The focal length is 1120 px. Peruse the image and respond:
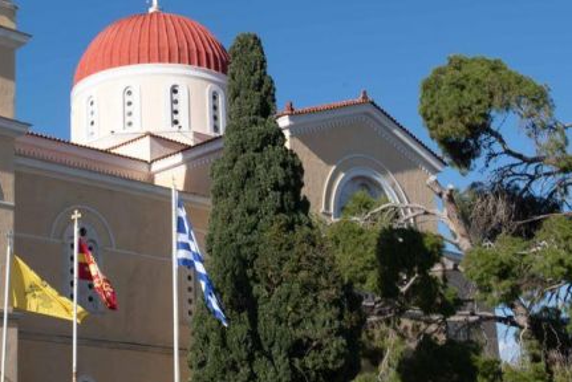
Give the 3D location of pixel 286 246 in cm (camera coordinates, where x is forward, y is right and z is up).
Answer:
(2067, -1, -101)

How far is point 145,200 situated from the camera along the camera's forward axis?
92.6 ft

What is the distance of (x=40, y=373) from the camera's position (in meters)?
24.6

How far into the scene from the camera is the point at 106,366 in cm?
2595

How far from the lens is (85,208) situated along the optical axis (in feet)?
88.1

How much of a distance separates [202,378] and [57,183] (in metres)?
8.15

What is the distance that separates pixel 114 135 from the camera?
32.8 m

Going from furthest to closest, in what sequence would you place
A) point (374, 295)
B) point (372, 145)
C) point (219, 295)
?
point (372, 145) → point (374, 295) → point (219, 295)

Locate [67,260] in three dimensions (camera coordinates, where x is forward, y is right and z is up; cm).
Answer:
(2618, -518, -165)

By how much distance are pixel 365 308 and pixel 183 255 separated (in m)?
6.15

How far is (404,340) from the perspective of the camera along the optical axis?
24623 mm

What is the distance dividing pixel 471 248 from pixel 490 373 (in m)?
2.54

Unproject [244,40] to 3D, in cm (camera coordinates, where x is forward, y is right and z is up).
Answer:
(2324, -86, 312)

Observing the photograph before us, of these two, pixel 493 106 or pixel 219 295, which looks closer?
pixel 219 295

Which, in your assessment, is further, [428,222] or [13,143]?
[428,222]

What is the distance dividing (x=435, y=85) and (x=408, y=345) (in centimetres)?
572

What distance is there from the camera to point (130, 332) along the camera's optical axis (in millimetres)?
26905

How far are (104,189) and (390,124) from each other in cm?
979

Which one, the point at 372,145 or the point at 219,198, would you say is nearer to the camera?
the point at 219,198

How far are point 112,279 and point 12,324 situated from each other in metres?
4.37

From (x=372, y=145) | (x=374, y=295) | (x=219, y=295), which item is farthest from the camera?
(x=372, y=145)

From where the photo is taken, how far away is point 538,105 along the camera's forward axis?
24155mm

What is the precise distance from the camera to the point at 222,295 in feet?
67.8
